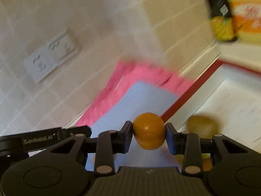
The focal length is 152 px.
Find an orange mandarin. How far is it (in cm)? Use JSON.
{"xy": [149, 131], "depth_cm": 11.9}
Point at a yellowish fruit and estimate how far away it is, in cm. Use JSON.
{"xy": [202, 124], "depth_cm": 23.7}
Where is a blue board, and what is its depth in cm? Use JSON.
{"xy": [142, 97], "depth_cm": 43.1}
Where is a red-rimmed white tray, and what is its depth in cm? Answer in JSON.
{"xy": [249, 107], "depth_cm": 25.5}
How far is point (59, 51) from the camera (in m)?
0.377
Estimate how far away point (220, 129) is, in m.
0.260
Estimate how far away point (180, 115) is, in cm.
28.2
